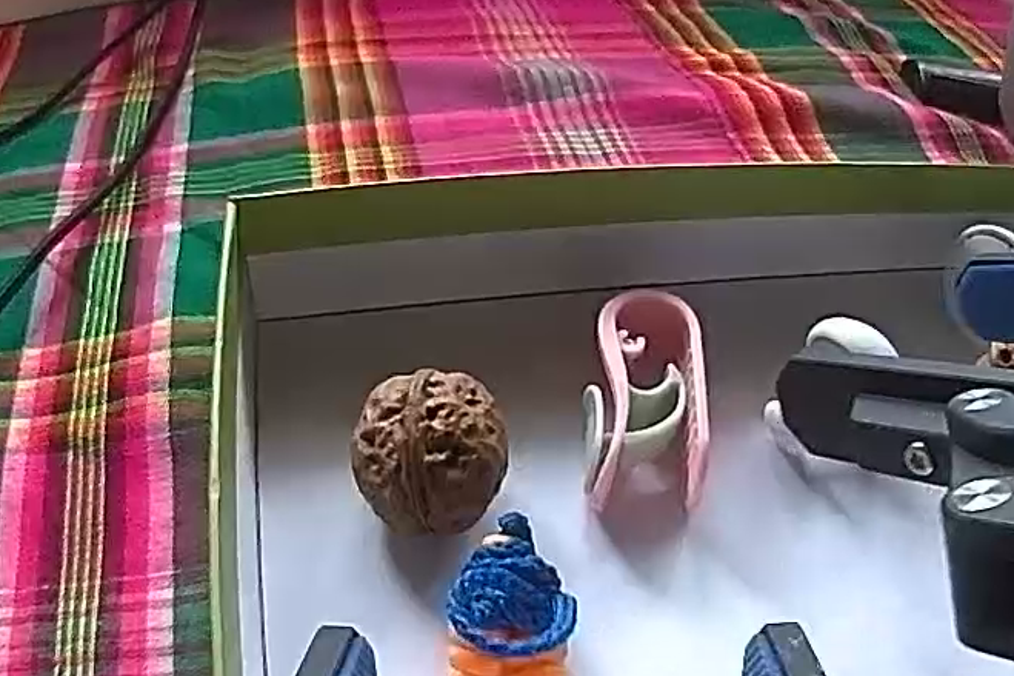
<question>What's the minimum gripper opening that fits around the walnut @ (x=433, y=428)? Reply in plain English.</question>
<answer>About 0.028m across.</answer>
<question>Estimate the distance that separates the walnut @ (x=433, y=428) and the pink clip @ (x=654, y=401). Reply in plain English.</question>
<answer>It's about 0.046m.</answer>
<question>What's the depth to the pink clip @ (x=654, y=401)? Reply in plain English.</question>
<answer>Its depth is about 0.184m.</answer>
